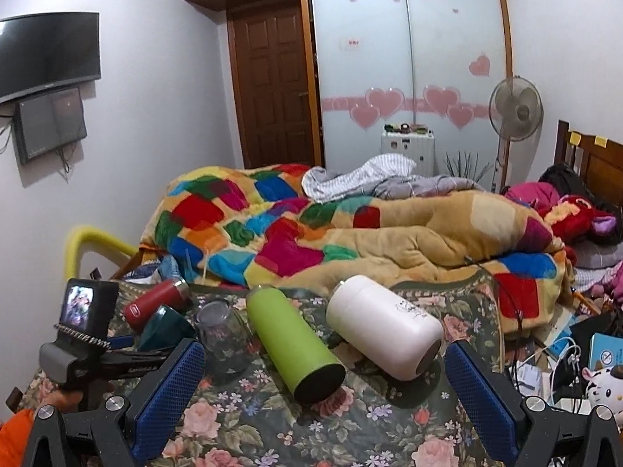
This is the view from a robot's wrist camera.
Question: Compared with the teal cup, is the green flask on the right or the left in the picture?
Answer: right

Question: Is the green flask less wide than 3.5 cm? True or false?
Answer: False.

